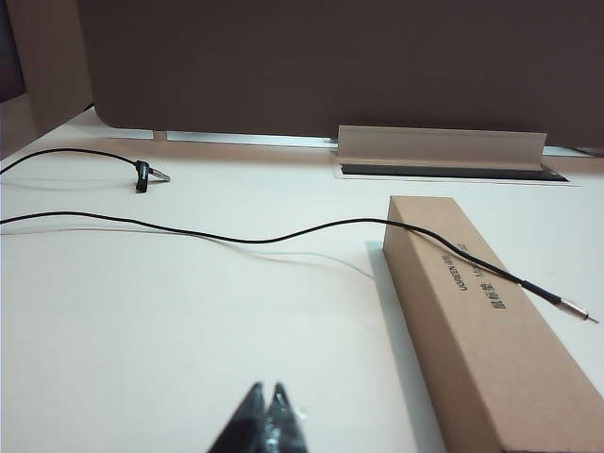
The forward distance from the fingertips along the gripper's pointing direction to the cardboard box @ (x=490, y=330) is 137 mm.
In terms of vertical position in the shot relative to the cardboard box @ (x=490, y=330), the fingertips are further down.
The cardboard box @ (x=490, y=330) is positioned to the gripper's right.
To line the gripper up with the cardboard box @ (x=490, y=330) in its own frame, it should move 119 mm to the right and 104 mm down.
